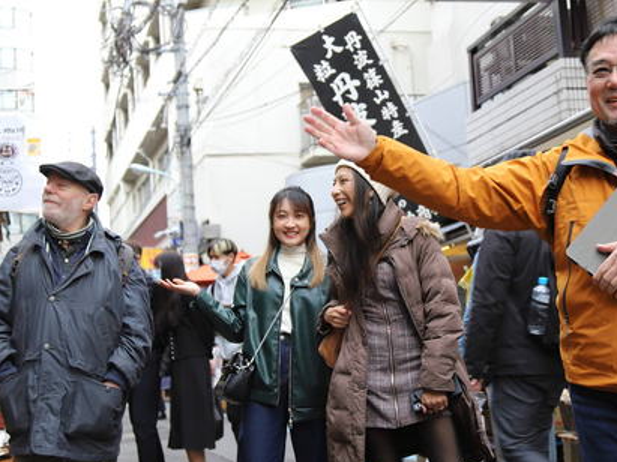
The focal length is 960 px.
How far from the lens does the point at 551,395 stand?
5.26 metres

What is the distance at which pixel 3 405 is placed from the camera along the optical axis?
446 centimetres

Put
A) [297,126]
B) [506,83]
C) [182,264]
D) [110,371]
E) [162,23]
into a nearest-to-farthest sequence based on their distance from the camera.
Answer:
1. [110,371]
2. [182,264]
3. [506,83]
4. [297,126]
5. [162,23]

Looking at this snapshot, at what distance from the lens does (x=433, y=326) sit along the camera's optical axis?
4541mm

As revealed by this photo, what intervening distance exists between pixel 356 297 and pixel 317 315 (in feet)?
1.31

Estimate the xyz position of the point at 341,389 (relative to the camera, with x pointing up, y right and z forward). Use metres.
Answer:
(-0.74, 0.16, 4.54)

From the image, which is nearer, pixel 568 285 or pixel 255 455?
pixel 568 285

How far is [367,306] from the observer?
4.64 m

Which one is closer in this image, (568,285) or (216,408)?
(568,285)

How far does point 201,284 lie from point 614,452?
818 centimetres

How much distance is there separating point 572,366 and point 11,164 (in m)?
5.99

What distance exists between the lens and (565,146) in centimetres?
302

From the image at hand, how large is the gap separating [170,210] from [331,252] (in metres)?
32.2

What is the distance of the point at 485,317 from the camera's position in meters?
5.20

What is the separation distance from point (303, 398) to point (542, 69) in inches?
319

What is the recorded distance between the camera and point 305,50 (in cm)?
1233

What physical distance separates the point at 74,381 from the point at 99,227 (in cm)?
85

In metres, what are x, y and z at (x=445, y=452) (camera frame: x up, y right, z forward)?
(-1.04, 0.64, 4.49)

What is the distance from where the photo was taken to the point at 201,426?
8.38m

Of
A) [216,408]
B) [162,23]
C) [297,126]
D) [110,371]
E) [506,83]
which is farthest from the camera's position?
[162,23]

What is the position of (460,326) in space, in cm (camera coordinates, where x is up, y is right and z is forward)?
(-46, 73, 460)

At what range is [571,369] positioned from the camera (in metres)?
2.85
